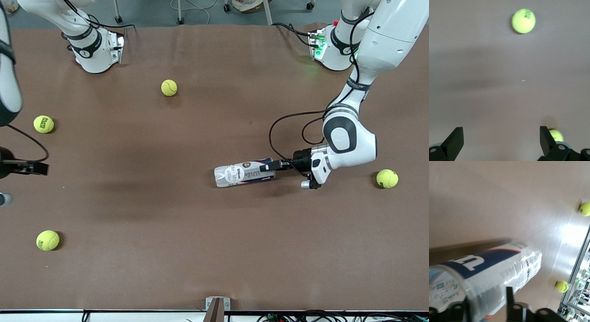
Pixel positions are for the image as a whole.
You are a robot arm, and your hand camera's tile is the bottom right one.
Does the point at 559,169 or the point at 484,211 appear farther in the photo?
the point at 559,169

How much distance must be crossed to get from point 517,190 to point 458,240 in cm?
14.5

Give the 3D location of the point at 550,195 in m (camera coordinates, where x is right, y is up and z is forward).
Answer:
(0.108, 0.124, 0.421)

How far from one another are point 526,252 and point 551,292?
2.430ft

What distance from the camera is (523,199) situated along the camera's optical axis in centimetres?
30.8

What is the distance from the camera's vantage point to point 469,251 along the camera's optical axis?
224 millimetres

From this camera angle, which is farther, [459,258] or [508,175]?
[508,175]

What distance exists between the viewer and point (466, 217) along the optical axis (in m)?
0.199

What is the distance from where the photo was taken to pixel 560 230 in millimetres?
628

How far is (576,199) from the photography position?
0.698 metres

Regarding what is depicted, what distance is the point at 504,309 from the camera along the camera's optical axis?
40.1 cm

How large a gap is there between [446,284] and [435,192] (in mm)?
104

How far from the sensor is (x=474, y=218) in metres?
0.213

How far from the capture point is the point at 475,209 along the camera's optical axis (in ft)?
0.687

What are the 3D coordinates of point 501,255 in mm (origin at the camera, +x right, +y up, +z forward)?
(-10, -18, 202)

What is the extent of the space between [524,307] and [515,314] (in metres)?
0.013

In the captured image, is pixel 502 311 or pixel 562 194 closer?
pixel 502 311
